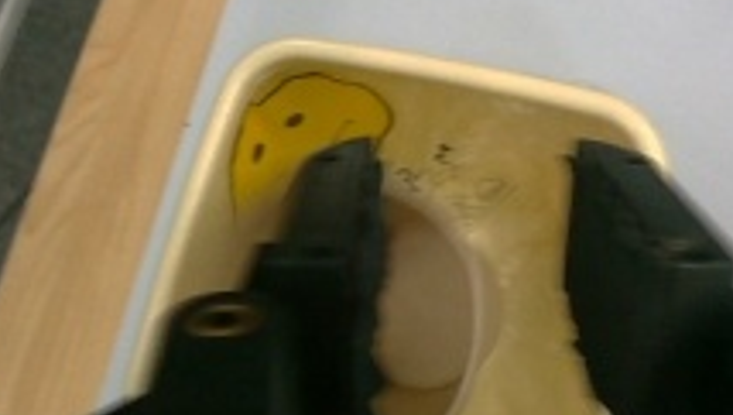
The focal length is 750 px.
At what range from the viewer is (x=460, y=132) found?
0.308 meters

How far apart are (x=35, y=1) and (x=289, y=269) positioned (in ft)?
4.559

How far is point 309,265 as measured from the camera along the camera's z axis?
3.17 inches

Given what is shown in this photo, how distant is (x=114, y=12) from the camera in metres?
0.494

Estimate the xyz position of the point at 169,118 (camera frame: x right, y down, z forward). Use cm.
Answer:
(-12.1, -5.6, 46.6)

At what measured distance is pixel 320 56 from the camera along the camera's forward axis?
26.9 cm

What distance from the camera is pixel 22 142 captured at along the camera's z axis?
1.241 meters

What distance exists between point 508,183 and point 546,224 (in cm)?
2.5

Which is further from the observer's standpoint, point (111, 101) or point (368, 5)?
point (111, 101)

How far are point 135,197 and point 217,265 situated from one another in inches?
7.54

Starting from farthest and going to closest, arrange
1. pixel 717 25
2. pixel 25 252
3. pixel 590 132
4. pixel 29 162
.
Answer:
pixel 29 162
pixel 25 252
pixel 717 25
pixel 590 132

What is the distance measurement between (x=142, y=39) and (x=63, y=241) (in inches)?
5.39

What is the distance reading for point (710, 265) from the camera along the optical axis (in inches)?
2.94

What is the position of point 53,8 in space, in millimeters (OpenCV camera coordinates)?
(-536, -342, 1288)

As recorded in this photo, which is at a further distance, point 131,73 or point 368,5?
point 131,73

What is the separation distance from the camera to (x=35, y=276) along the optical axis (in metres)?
0.461

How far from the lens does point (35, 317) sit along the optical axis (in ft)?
1.493

